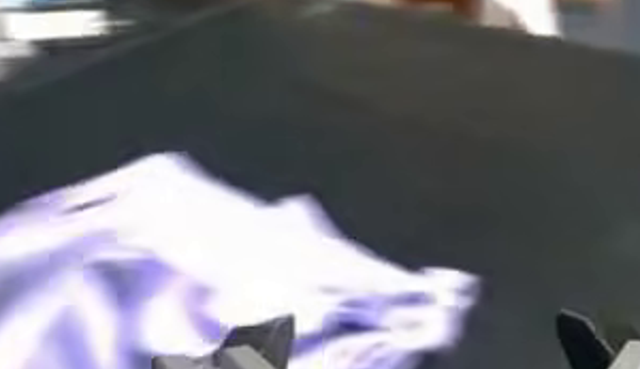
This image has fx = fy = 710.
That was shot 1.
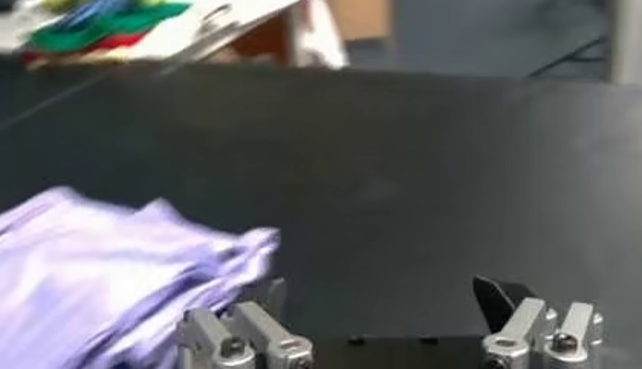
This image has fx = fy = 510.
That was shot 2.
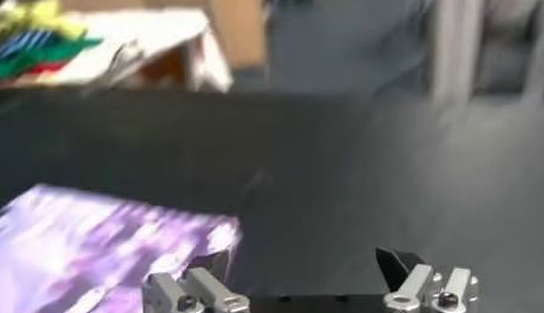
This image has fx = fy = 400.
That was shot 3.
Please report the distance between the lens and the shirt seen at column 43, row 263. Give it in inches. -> approx. 14.0 inches
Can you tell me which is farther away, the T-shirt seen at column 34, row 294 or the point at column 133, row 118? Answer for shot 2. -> the point at column 133, row 118
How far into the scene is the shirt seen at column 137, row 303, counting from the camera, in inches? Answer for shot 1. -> approx. 13.9 inches
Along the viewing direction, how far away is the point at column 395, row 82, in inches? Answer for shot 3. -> approx. 100.8 inches
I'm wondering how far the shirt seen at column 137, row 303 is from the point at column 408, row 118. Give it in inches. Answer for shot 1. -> approx. 11.2 inches
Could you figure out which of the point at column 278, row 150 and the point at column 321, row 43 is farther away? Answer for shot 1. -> the point at column 321, row 43
